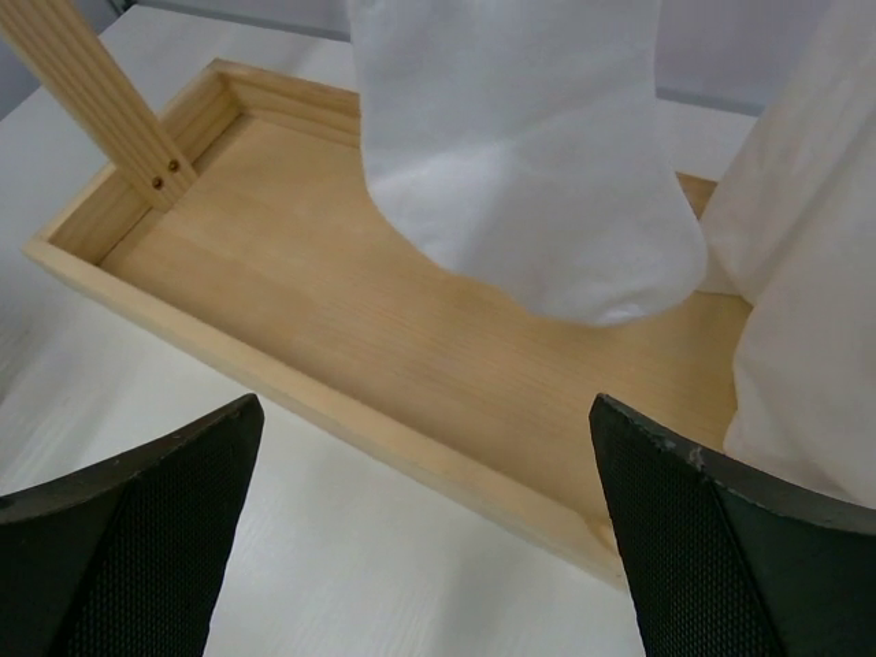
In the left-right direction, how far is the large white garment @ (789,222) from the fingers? Around 165mm to the right.
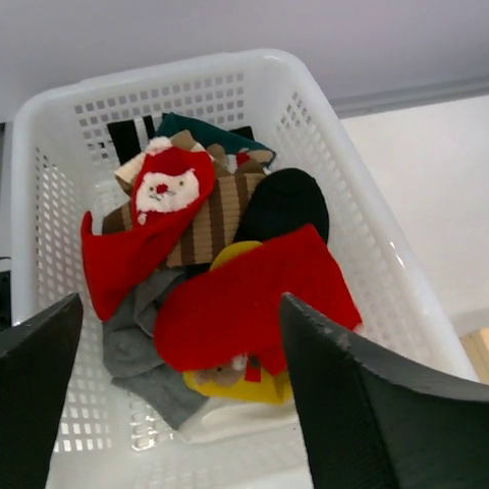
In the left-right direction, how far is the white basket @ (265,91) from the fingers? Around 78mm to the right.
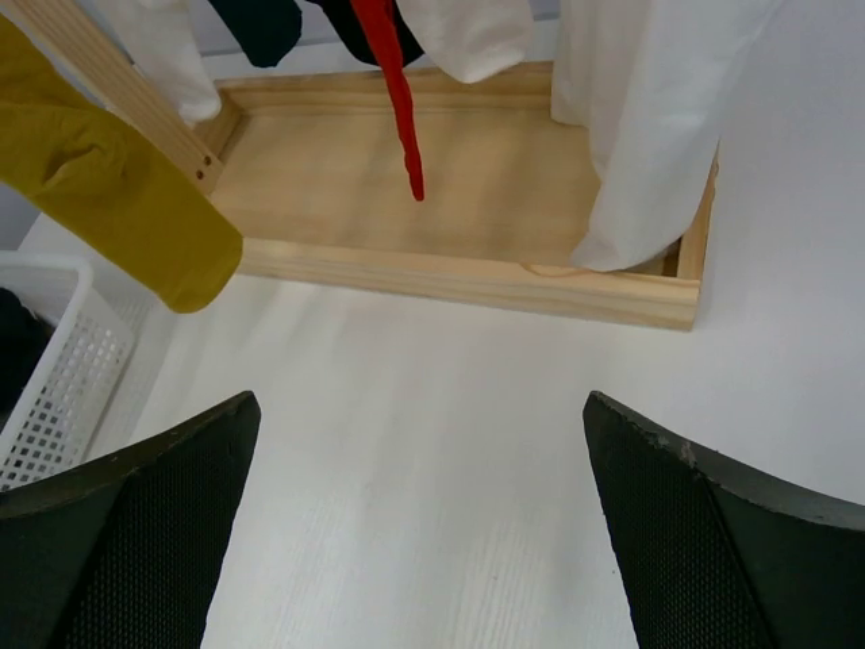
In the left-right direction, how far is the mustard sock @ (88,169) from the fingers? Around 186mm to the left.
